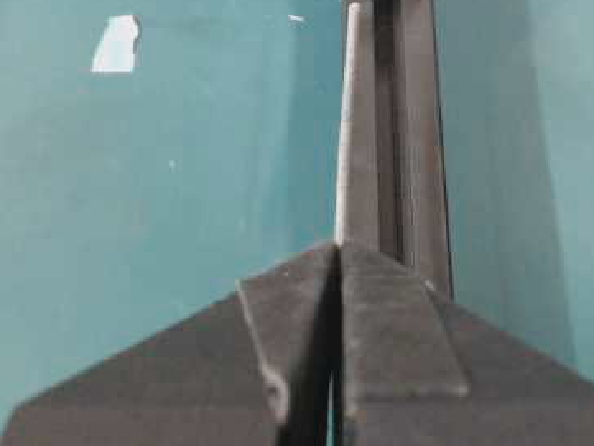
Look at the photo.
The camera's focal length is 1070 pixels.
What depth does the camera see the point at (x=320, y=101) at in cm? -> 26.3 cm
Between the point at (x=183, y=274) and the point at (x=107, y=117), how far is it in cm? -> 4.9 cm
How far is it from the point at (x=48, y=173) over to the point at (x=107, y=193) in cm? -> 1.6 cm
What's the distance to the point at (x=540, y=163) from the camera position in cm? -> 24.9 cm
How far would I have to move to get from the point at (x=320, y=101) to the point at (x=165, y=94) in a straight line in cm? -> 3.8 cm
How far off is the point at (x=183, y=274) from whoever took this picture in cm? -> 24.0 cm
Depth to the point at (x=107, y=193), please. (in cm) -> 25.3 cm
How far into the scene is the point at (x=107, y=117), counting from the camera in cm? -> 26.4 cm
